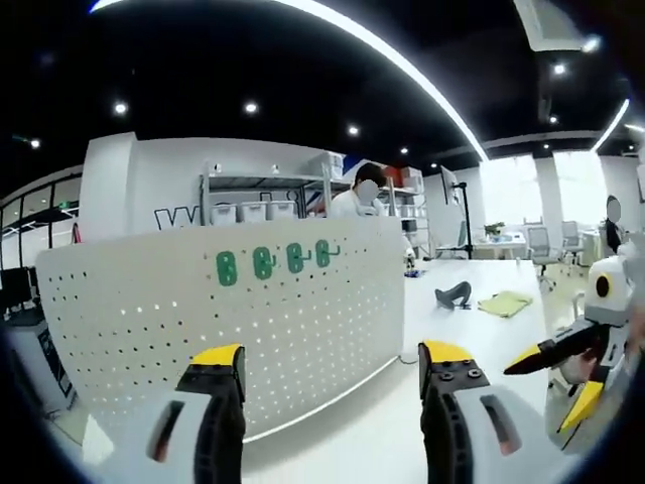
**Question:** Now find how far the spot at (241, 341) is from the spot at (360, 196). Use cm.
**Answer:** roughly 153.4 centimetres

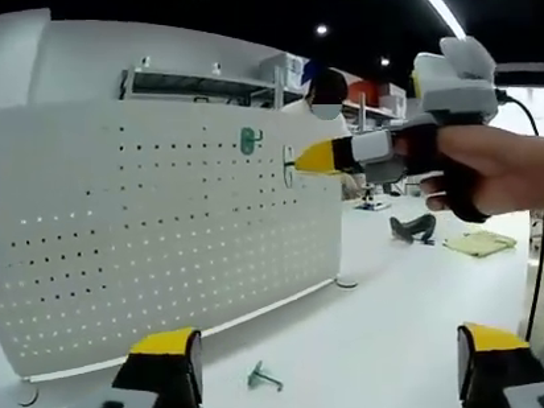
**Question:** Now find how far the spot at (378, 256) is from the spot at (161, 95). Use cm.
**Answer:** roughly 256.3 centimetres

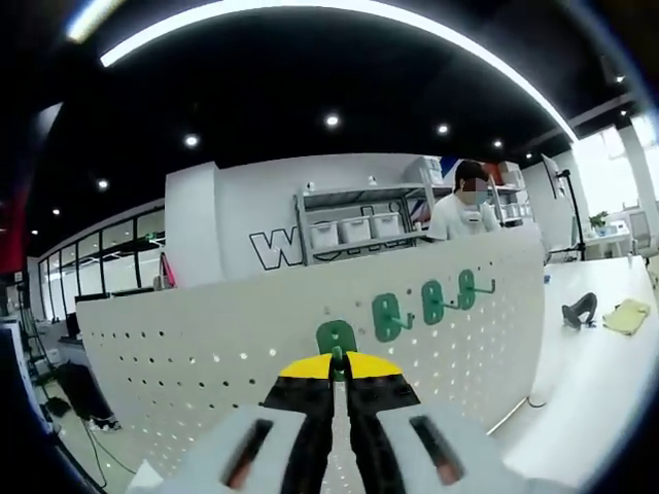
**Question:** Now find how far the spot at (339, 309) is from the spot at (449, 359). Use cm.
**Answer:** roughly 14.5 centimetres

